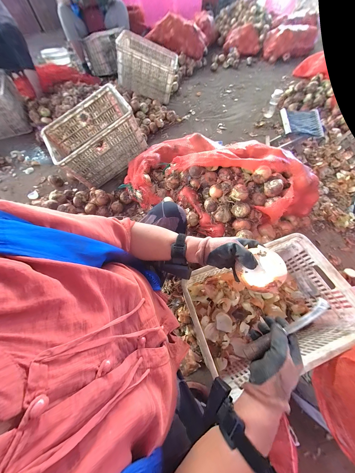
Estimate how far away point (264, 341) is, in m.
0.304
